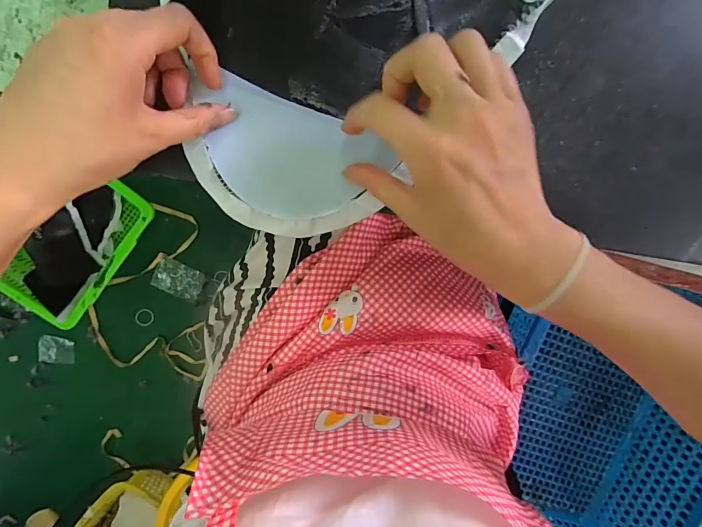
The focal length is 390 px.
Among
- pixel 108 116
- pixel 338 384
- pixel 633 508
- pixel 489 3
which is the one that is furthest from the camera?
pixel 633 508

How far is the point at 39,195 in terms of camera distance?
18.4cm

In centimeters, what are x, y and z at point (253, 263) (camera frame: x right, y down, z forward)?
(-9.9, 0.0, 39.5)

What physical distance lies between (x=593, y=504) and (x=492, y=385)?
465 mm

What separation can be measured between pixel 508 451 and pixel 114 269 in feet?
2.898

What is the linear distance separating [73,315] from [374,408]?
0.847 metres

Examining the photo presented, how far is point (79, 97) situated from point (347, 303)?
262mm

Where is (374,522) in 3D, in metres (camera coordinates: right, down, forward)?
(0.013, 0.141, 0.212)

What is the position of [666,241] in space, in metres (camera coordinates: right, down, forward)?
(0.243, -0.017, 0.299)

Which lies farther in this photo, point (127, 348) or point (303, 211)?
point (127, 348)

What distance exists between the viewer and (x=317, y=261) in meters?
0.381

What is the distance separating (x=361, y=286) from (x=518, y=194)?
0.204 meters

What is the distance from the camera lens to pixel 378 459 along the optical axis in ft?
0.745

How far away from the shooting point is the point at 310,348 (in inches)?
15.11

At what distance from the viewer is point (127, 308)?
1.019 meters

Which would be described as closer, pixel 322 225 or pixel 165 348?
pixel 322 225

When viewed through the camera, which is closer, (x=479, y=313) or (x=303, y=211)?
(x=303, y=211)

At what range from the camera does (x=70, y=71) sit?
0.184 m

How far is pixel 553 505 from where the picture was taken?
66.0 cm

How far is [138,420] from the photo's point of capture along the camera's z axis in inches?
41.92

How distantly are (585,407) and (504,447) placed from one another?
0.313m

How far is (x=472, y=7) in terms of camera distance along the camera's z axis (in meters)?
0.256

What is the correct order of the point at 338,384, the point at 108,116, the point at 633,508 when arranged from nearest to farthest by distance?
the point at 108,116 < the point at 338,384 < the point at 633,508
